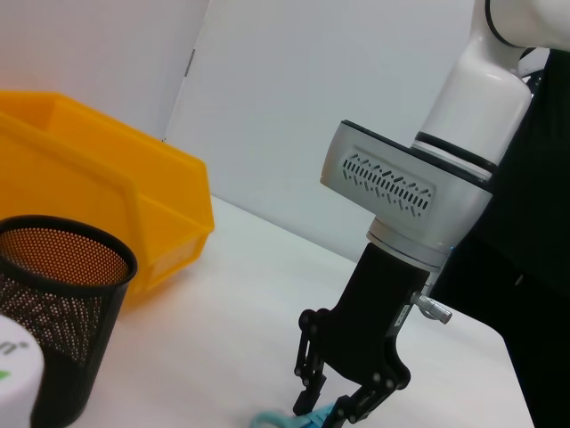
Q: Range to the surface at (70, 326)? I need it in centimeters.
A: about 30.0 centimeters
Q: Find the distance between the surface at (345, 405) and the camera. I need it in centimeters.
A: about 36.1 centimeters
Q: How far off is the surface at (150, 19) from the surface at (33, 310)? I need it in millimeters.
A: about 502 millimeters
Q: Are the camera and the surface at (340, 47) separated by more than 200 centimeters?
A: no
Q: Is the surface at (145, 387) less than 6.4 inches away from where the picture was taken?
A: no
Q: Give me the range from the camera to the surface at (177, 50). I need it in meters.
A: about 0.795 meters
